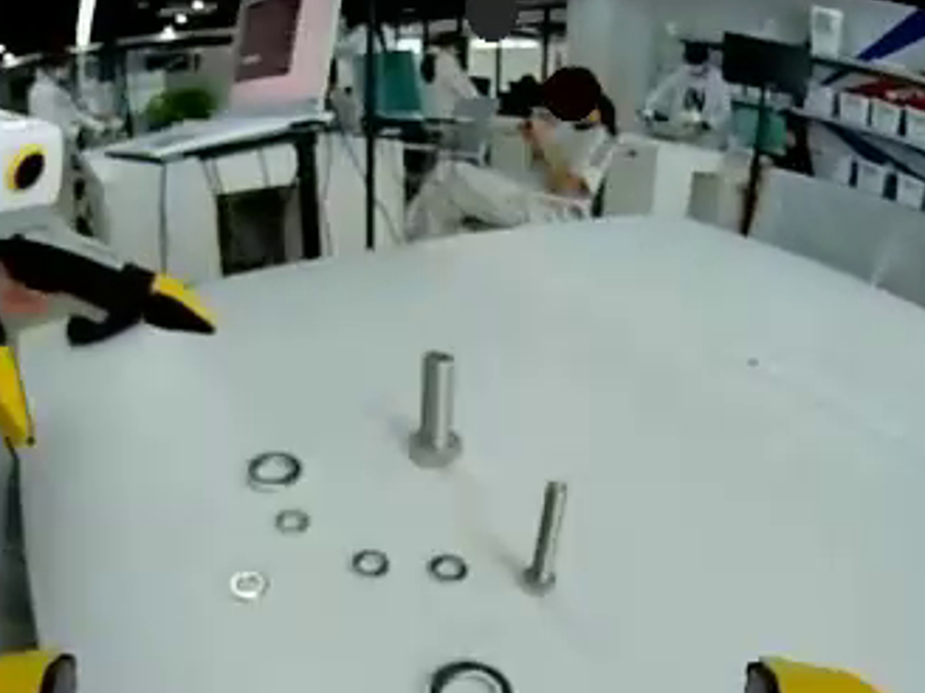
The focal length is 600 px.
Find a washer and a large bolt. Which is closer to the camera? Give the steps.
Washer: pixel (466, 671), depth ≈ 23.0 cm
Large bolt: pixel (435, 440), depth ≈ 35.1 cm
Depths: 23.0 < 35.1
Closer to the camera: washer
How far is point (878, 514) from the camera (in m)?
0.295
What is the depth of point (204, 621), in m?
0.252
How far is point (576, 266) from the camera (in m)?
0.730
